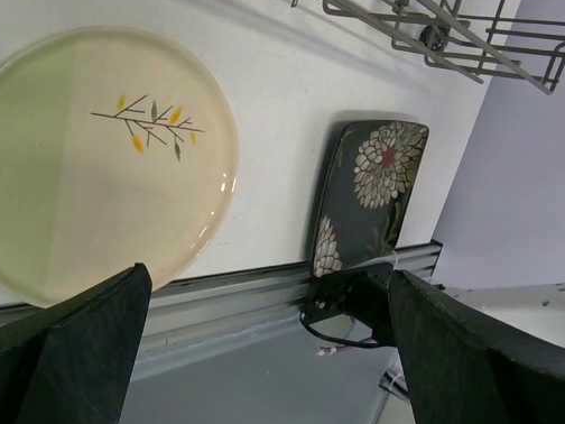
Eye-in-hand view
claw tip to the cream round plate located at (96,158) distance (centimetres)	21.0
the black square floral plate located at (378,154) left-right relation to gripper	right
the black square floral plate located at (378,154) along-axis offset from the fingertips (centimetres)	33.9
